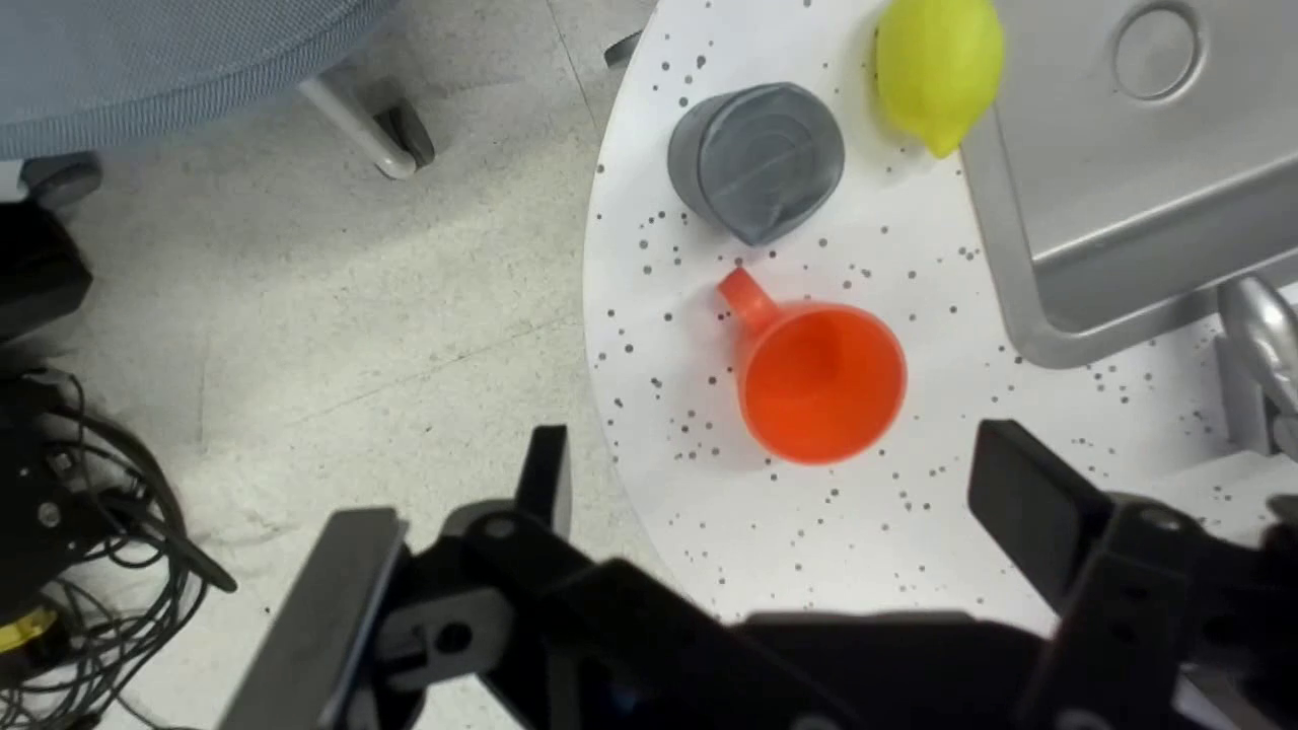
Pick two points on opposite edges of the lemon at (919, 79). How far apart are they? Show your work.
Actual size ≈ 3.7 cm
Opposite edges: (875, 79), (1000, 79)
Apparent size = 1000 - 875 = 125 px
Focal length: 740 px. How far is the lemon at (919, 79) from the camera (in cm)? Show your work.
Distance from the camera = focal length * actual size / apparent size = 740 * 3.7 / 125 = 21.9 cm
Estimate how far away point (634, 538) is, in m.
0.93
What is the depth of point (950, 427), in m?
0.30
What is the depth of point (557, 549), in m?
0.11
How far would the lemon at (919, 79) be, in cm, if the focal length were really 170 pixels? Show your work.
Distance from the camera = focal length * actual size / apparent size = 170 * 3.7 / 125 = 5.0 cm
